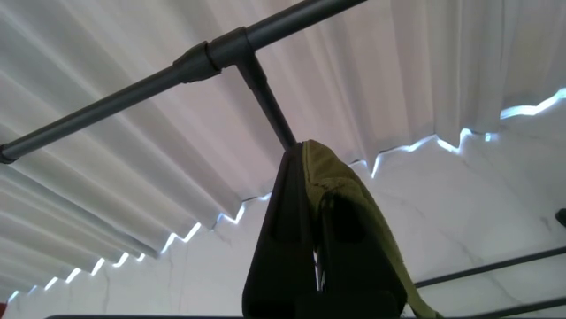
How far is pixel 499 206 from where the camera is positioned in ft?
3.688

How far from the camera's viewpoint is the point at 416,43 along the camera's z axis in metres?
1.069

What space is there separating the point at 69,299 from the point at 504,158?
2.437 meters

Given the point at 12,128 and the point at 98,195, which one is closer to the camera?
the point at 12,128

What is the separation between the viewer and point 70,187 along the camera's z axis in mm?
1273

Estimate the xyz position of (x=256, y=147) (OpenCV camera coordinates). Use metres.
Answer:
(-0.110, -0.055, 1.286)

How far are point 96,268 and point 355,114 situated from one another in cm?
179.5

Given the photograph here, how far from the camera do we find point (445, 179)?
4.200 ft

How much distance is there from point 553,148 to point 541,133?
3.49 inches

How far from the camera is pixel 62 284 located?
70.65 inches

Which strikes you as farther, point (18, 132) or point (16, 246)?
point (16, 246)

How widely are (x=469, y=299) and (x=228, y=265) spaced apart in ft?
3.368

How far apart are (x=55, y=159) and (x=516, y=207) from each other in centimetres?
187.2

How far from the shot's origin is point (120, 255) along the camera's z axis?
1710mm

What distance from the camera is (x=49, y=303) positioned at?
5.695ft

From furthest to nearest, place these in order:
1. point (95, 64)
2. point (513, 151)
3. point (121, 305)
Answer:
point (121, 305), point (513, 151), point (95, 64)

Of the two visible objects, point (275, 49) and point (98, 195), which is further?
point (98, 195)

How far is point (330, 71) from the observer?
1085 mm

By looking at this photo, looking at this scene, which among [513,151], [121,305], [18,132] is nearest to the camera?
[18,132]

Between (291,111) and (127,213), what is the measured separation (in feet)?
3.292

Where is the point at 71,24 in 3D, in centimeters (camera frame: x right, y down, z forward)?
(-63.4, -40.8, 85.1)

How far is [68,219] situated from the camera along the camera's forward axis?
139.7 centimetres

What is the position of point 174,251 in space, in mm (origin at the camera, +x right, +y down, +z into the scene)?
(-611, 521, 1627)
